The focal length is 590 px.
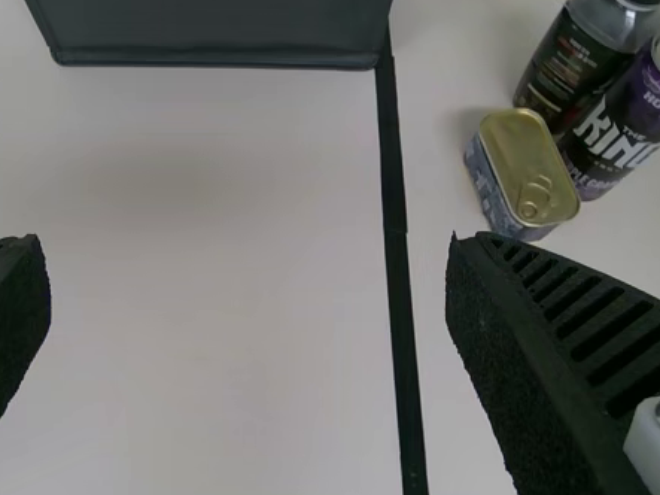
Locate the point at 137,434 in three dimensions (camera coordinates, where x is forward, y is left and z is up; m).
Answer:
(0.397, 0.131, -0.127)

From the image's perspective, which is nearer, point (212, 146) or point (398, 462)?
point (398, 462)

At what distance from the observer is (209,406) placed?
410 mm

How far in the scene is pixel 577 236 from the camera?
493 millimetres

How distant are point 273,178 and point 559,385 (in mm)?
417

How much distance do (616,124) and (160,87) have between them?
0.365 metres

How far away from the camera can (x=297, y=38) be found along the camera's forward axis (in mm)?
486

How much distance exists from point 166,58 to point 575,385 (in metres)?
0.493

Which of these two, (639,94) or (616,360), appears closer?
(616,360)

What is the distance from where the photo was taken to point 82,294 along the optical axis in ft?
1.405

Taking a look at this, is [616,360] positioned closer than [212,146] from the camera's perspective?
Yes

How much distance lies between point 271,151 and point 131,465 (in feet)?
0.858

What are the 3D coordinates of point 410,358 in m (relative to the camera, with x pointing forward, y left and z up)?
(0.439, -0.058, -0.081)

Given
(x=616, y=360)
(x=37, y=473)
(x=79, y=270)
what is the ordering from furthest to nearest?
(x=79, y=270), (x=37, y=473), (x=616, y=360)

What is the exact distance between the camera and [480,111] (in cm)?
52.9

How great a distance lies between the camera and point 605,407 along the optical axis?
0.241ft

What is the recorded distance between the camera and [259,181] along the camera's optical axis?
47.9cm

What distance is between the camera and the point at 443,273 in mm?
467

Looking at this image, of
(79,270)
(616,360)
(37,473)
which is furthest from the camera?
(79,270)

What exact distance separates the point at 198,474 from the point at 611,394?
1.199ft

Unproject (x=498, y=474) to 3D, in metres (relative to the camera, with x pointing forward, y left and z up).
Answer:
(0.416, -0.114, -0.154)

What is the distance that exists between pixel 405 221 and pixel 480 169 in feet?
0.238

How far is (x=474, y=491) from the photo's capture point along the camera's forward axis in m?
0.410
